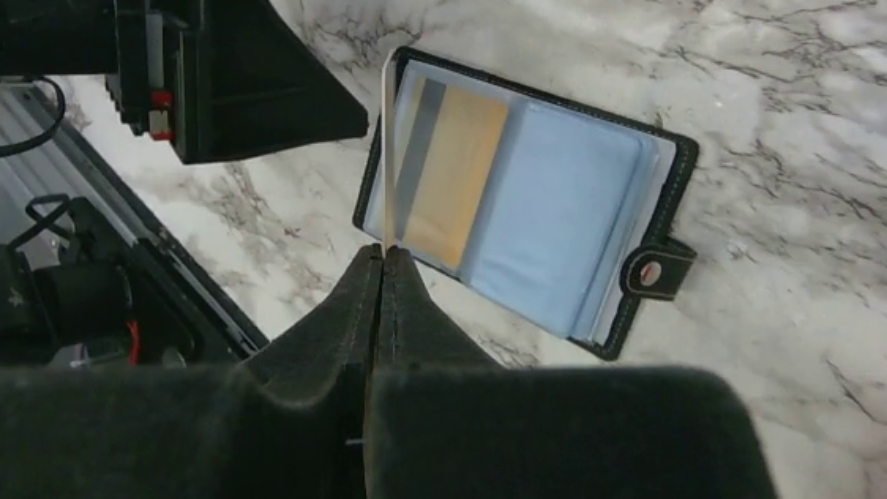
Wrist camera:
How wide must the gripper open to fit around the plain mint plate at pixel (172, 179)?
Not in the image
